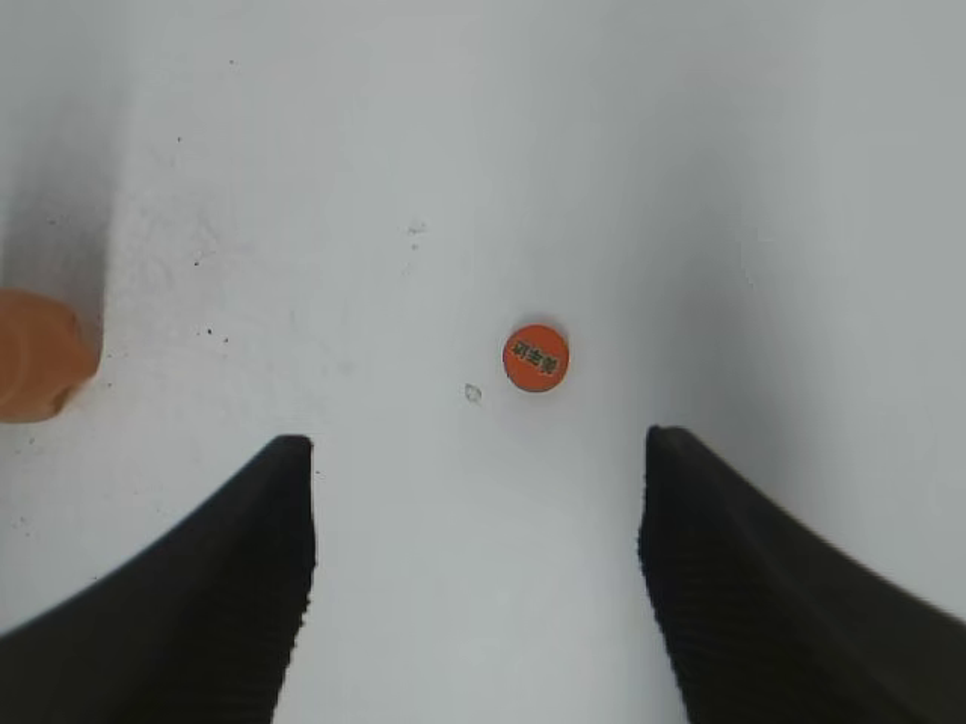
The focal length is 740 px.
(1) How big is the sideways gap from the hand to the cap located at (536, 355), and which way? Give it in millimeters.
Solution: Right 28 millimeters
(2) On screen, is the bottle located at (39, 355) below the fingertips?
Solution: No
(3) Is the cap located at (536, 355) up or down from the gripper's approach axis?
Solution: Down
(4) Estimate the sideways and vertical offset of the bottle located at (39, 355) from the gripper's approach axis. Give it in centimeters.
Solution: Left 18.7 centimeters, down 6.9 centimeters
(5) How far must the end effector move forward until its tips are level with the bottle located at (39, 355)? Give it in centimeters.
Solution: 19.6 centimeters
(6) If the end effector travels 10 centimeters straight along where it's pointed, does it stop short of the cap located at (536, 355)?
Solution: Yes
